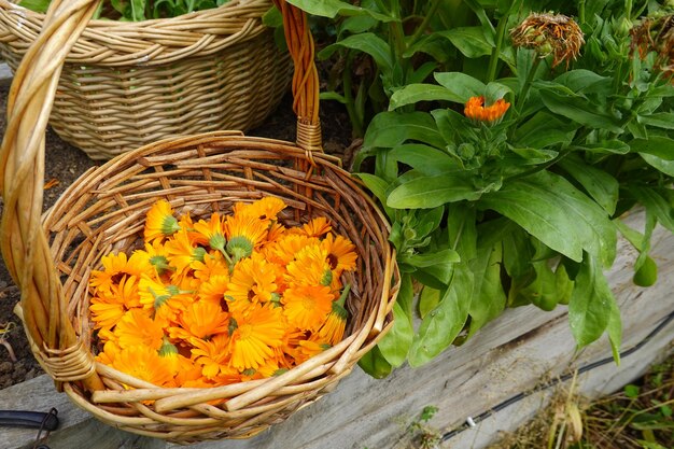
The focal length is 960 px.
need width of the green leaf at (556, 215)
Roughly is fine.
6 cm
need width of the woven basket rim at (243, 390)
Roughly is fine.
29 cm
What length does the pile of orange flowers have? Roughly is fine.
24 cm
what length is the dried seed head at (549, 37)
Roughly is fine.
6 cm
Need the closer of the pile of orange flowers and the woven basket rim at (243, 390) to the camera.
the woven basket rim
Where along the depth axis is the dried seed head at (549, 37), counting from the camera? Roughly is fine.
74 cm
